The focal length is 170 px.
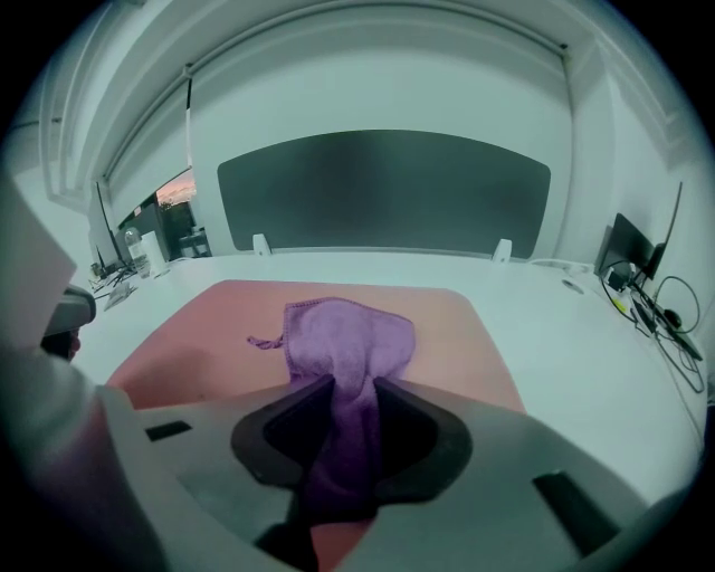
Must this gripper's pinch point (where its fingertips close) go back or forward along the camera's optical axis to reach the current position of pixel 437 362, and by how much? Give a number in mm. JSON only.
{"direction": "forward", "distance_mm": 26}

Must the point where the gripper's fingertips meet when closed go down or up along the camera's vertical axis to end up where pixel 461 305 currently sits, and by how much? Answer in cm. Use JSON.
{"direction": "up", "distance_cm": 3.4}

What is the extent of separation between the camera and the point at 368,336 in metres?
0.120

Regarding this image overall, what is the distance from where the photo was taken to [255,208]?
0.340 metres

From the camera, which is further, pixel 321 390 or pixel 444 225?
pixel 444 225

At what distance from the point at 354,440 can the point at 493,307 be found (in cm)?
22.6

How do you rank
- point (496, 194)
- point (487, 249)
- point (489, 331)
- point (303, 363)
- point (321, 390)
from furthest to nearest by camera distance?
point (487, 249) → point (496, 194) → point (489, 331) → point (303, 363) → point (321, 390)

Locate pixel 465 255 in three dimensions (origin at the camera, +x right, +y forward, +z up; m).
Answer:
(0.247, 0.345, 0.082)

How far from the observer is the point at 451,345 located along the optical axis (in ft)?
0.482

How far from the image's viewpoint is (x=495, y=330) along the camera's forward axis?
159 mm

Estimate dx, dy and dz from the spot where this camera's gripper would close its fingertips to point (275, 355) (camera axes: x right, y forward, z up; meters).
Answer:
(-0.070, 0.038, -0.008)

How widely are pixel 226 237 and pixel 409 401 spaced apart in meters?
0.959

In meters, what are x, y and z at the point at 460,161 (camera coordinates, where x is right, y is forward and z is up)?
(0.197, 0.245, 0.247)

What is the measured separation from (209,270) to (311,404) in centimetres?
46.2

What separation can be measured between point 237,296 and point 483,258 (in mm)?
506

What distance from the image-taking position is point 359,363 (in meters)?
0.103

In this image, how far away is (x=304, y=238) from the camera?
371 mm

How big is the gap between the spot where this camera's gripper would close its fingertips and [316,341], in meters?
0.033

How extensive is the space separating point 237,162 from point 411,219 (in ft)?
1.360

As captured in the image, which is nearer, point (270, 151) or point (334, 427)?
point (334, 427)

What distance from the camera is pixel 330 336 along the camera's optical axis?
0.122m

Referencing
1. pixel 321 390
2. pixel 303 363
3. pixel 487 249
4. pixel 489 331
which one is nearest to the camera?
pixel 321 390

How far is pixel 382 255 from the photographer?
0.359m

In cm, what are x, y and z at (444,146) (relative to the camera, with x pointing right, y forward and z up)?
(16.1, 23.7, 26.8)

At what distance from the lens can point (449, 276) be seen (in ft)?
0.884

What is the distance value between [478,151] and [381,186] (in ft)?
0.684

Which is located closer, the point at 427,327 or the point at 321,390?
the point at 321,390
